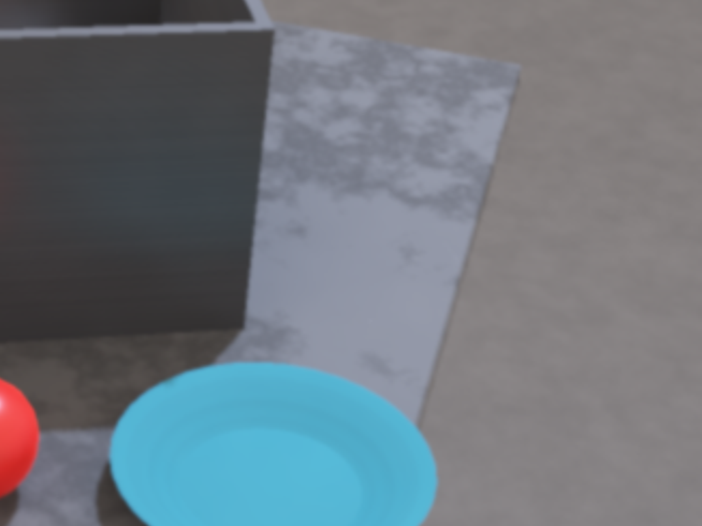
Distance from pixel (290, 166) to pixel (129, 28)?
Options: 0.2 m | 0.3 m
0.3 m
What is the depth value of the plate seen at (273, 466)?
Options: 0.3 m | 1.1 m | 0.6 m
1.1 m
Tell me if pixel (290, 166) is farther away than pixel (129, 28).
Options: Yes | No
Yes
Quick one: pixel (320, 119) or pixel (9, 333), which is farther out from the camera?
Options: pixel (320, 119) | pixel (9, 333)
pixel (320, 119)
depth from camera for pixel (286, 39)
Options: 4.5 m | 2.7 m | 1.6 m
1.6 m
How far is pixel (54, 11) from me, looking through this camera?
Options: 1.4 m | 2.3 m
1.4 m
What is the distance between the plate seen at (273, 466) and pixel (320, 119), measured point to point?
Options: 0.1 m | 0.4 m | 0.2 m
0.4 m
